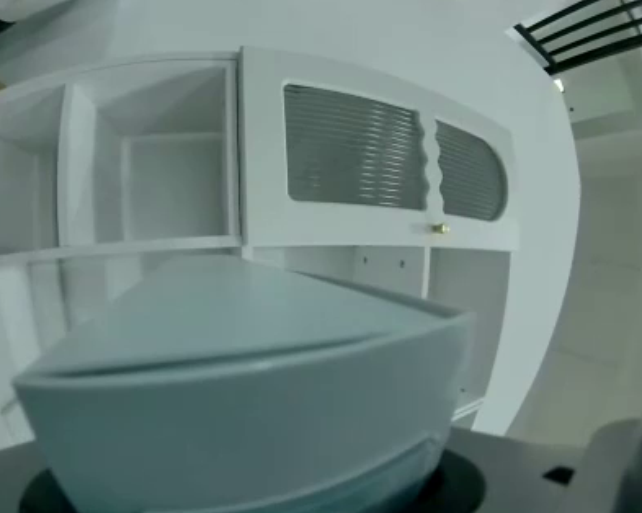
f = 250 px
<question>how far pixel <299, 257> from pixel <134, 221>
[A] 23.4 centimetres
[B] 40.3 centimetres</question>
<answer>B</answer>
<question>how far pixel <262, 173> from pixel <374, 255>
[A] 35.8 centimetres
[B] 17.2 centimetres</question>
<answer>A</answer>
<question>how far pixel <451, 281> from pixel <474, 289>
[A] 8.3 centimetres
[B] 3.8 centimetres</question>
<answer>A</answer>
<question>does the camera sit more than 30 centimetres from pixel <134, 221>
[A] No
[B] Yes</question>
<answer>B</answer>
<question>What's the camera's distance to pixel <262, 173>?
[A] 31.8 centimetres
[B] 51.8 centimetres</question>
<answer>A</answer>
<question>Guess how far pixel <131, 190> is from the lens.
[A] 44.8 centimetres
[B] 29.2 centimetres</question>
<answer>A</answer>
